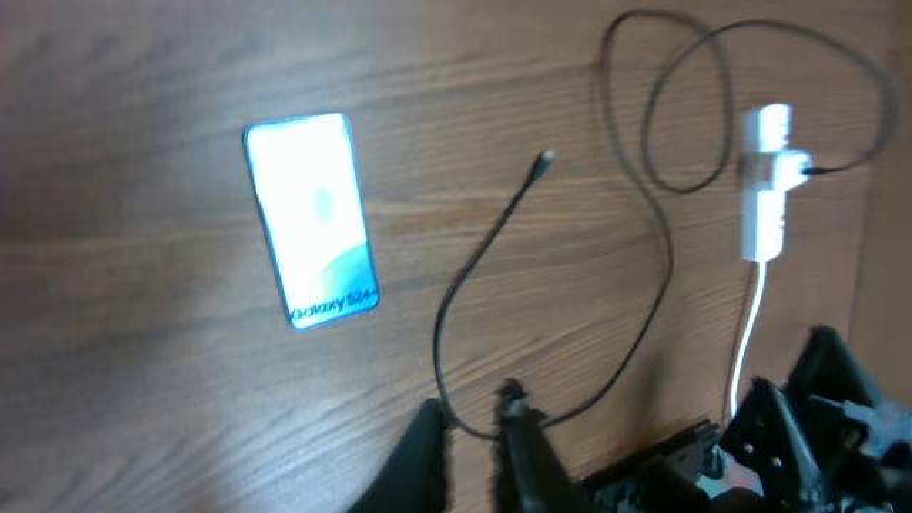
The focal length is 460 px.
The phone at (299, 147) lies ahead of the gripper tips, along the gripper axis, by 276 mm.
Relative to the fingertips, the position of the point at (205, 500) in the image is lower.
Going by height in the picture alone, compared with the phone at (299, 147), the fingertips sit lower.
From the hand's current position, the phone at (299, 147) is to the left.
